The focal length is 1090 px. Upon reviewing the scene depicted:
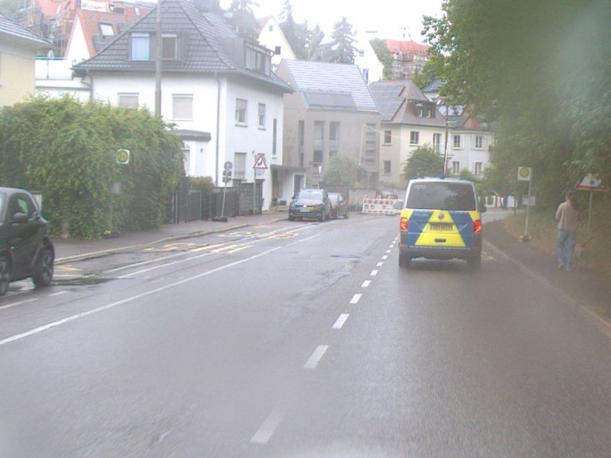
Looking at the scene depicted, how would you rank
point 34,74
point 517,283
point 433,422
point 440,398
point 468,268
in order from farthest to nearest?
point 34,74 → point 468,268 → point 517,283 → point 440,398 → point 433,422

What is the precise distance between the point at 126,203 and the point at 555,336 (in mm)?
24774

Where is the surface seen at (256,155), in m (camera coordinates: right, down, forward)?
(-2.55, -3.72, 58.92)

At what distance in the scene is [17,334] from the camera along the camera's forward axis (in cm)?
1249

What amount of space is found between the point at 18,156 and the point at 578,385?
82.4ft

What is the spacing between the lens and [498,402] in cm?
841

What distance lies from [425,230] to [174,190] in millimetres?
22113

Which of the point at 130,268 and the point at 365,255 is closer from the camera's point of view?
the point at 130,268

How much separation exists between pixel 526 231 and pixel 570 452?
114 ft

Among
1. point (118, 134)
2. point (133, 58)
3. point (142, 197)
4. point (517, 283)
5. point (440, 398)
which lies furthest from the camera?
point (133, 58)

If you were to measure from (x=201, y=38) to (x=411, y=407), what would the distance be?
55.1 metres

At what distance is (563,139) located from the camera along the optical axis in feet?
113

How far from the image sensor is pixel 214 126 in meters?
60.9

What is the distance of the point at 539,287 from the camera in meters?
19.6

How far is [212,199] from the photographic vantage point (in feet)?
168

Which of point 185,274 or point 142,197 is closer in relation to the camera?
point 185,274

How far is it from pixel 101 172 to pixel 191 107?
29897mm

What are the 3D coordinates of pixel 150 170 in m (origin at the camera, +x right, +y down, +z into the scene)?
(-5.15, -1.87, 37.63)

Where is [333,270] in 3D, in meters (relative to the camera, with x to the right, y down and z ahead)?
(0.59, 0.83, 23.32)

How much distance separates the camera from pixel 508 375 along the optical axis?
9.60 metres

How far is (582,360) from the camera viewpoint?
1048cm

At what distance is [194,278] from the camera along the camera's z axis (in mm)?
20458

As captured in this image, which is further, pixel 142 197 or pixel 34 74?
pixel 34 74
